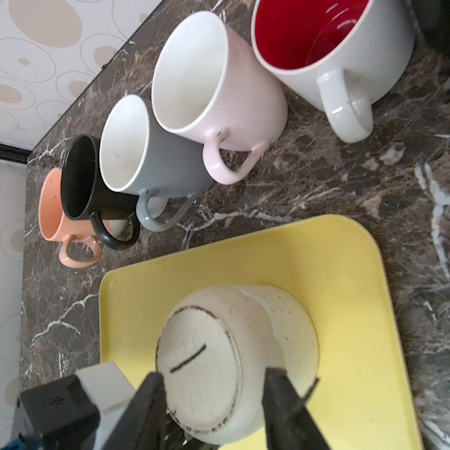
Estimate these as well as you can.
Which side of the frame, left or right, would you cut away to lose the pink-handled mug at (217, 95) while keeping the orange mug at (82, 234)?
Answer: right
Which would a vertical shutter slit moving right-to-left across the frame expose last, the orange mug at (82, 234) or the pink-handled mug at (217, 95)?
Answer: the orange mug
